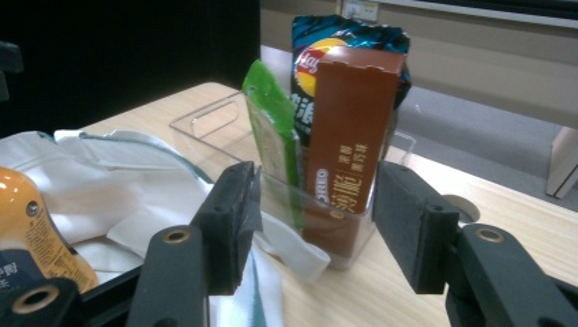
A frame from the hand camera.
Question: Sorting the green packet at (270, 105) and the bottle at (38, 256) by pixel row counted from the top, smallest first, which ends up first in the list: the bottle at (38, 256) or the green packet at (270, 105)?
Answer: the green packet

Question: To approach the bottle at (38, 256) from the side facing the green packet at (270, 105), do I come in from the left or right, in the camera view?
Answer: right

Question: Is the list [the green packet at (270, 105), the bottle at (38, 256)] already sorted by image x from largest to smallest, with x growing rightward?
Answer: yes

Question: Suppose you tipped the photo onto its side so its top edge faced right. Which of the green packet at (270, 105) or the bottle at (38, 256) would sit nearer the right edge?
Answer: the green packet

